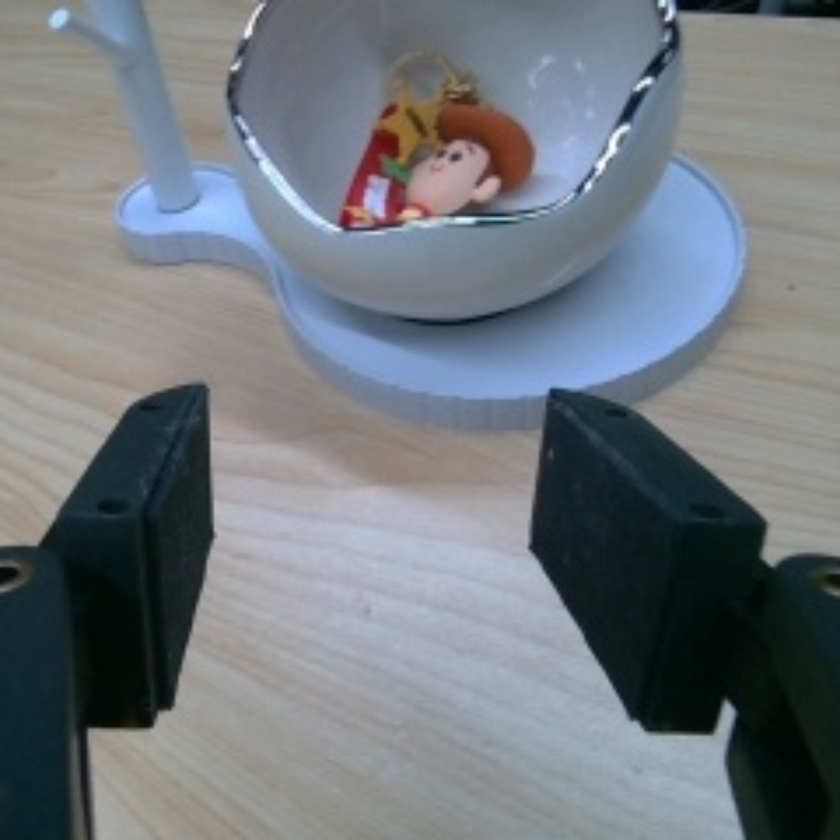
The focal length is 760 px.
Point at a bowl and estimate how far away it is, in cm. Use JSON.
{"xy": [568, 61], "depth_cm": 25.8}
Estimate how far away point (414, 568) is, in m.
0.21
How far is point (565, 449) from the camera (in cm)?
9.6
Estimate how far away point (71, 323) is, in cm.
31.6
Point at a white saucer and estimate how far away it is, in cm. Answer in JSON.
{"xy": [607, 341], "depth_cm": 23.9}
